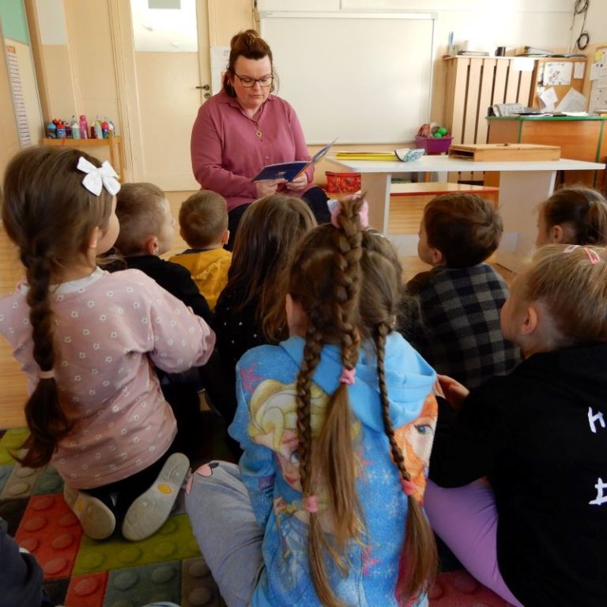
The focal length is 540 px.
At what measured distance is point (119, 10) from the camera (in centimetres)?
539

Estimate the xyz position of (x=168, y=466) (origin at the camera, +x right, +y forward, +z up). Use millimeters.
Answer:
(-314, 1262, -380)

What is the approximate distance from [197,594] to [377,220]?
87.4 inches

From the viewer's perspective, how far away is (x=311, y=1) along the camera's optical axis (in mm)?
5574

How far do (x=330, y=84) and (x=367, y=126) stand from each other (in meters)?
0.61

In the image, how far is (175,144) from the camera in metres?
5.90

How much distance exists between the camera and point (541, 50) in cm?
591

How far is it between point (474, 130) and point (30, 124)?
14.8ft

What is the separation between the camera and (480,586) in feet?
3.55

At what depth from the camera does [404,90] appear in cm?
594

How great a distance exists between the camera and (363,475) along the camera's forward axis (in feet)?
2.39

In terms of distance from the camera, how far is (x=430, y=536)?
774 millimetres

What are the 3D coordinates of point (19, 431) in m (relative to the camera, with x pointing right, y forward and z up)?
(-0.86, 1.63, -0.38)

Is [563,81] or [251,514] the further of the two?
[563,81]

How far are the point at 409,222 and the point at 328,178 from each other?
162 centimetres

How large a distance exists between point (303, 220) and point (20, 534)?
3.16 feet

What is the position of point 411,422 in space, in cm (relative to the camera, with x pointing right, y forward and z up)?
(15, 76, -17)

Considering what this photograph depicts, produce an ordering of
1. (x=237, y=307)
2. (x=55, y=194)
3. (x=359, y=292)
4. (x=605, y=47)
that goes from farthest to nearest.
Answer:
(x=605, y=47)
(x=237, y=307)
(x=55, y=194)
(x=359, y=292)

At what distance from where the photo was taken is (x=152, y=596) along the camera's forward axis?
1.05m

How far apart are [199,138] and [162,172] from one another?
3.83 metres

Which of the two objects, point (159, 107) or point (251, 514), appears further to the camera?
point (159, 107)

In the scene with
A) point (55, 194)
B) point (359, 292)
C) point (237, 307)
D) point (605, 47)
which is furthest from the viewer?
point (605, 47)

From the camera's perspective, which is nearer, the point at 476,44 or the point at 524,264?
the point at 524,264
